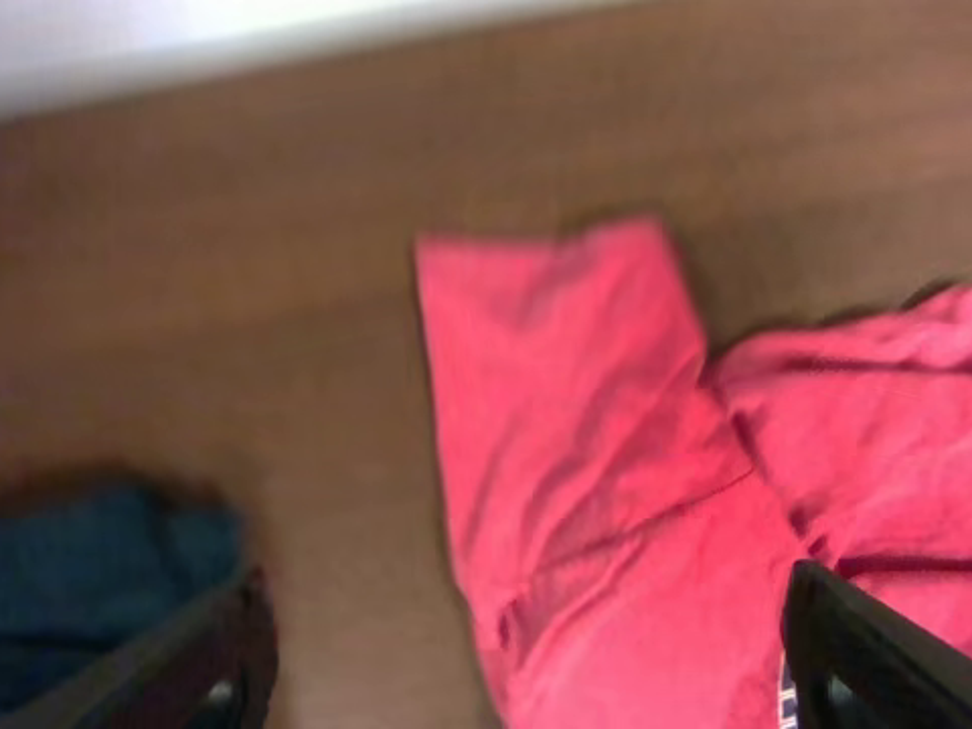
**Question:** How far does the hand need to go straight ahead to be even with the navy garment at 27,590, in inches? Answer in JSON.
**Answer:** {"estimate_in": 6.1}

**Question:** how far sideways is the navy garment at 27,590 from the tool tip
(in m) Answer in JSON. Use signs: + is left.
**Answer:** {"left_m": 0.236}

